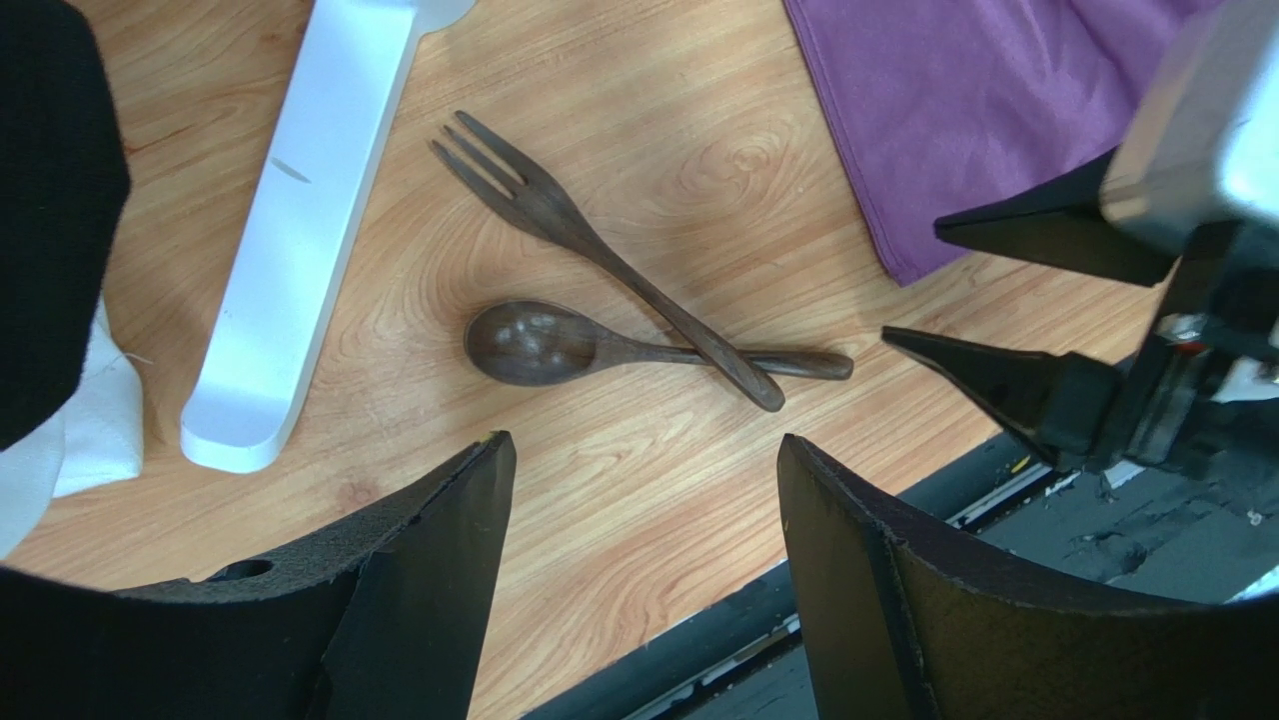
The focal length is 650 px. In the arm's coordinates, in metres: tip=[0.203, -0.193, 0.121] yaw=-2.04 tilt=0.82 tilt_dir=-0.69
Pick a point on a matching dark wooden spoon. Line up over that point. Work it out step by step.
Matching dark wooden spoon: at (631, 353)
Going straight down, the gripper lands at: (582, 390)
Gap right in the image ≈ 0.018 m
Gap up in the image ≈ 0.015 m
Image right, in the arm's axes = (cos(yaw), sin(yaw)) = (cos(-2.04), sin(-2.04)) = (-0.452, -0.892)
Image up, in the arm's axes = (-sin(yaw), cos(yaw)) = (0.892, -0.452)
Move = gap right × image right + gap up × image up = 0.018 × (-0.452, -0.892) + 0.015 × (0.892, -0.452) = (0.005, -0.023) m
Target = tip + move = (0.203, -0.193) + (0.005, -0.023) = (0.208, -0.216) m
Distance to move = √(0.005² + (-0.023)²) = 0.024 m
Lined up already (within 0.02 m)? 0.024 ≥ 0.02, so no
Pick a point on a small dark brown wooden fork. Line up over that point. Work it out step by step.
Small dark brown wooden fork: at (609, 266)
Going straight down, the gripper lands at: (582, 390)
Gap right in the image ≈ 0.009 m
Gap up in the image ≈ 0.048 m
Image right, in the arm's axes = (cos(yaw), sin(yaw)) = (cos(-2.04), sin(-2.04)) = (-0.452, -0.892)
Image up, in the arm's axes = (-sin(yaw), cos(yaw)) = (0.892, -0.452)
Move = gap right × image right + gap up × image up = 0.009 × (-0.452, -0.892) + 0.048 × (0.892, -0.452) = (0.039, -0.030) m
Target = tip + move = (0.203, -0.193) + (0.039, -0.030) = (0.242, -0.223) m
Distance to move = √(0.039² + (-0.030)²) = 0.049 m
Lined up already (within 0.02 m)? 0.049 ≥ 0.02, so no
